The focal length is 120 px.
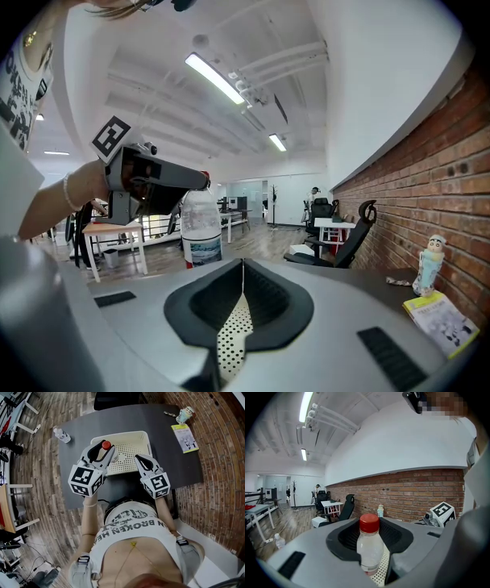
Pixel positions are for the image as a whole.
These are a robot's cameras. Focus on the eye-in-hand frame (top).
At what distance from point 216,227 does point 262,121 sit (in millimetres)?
2838

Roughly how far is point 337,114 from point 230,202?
3.778m

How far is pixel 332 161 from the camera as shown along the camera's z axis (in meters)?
2.646

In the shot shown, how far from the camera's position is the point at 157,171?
0.136 metres

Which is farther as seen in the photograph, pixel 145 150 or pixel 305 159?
pixel 305 159

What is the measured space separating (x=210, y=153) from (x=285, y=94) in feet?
14.758

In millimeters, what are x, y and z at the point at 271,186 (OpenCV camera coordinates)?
(1141, -441, 5210)

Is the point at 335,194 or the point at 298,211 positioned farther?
the point at 298,211

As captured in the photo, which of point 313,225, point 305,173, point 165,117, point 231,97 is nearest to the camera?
point 231,97

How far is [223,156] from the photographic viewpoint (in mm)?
6348

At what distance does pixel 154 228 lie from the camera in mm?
3195

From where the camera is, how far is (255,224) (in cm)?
530.4

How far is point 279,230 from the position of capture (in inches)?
162.45

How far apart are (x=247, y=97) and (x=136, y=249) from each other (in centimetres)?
396.0

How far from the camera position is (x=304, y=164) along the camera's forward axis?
451.7 centimetres

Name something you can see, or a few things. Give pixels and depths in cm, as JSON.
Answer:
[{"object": "bottle", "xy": [202, 232], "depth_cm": 16.4}]

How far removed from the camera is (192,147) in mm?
4903

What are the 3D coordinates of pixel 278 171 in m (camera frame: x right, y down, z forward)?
(1.434, -1.023, 5.066)
